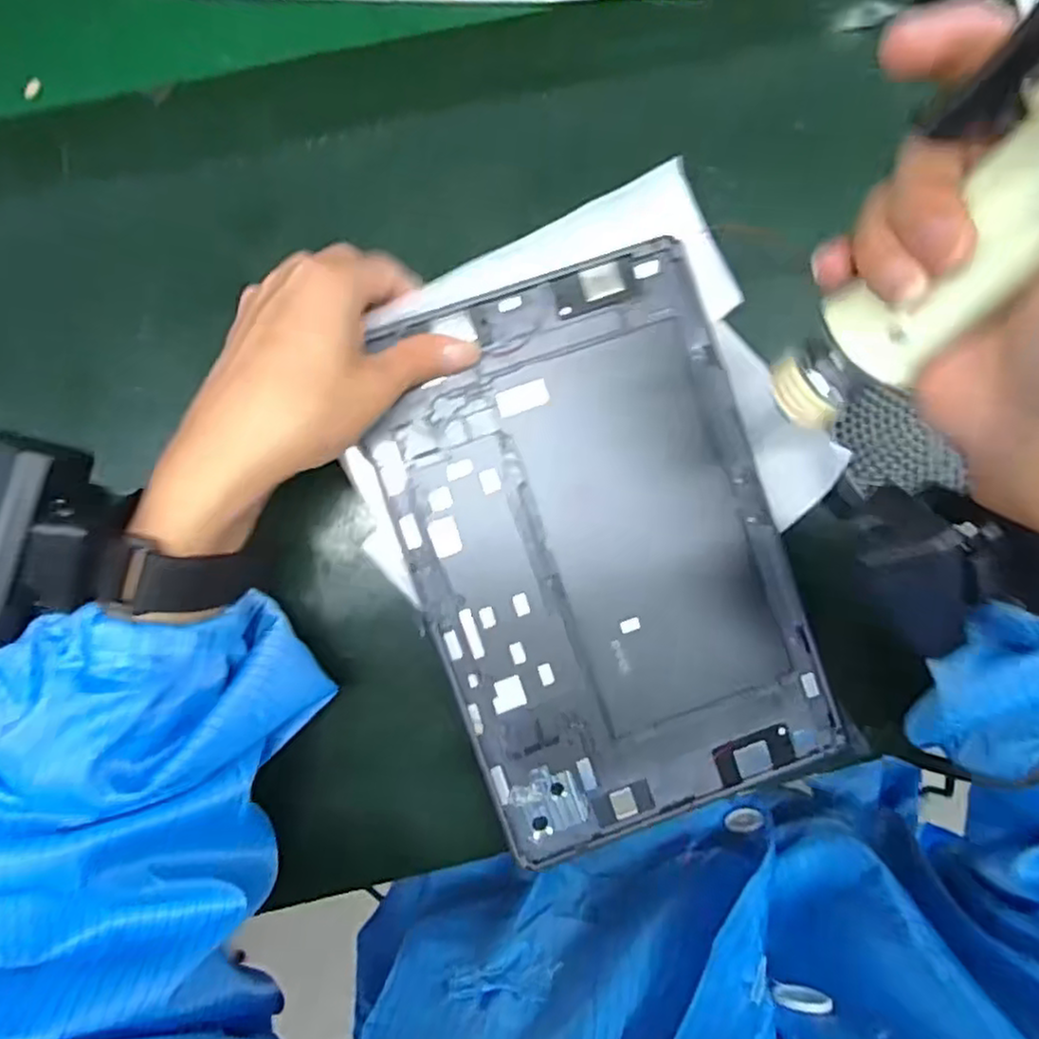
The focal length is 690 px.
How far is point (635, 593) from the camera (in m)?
0.318
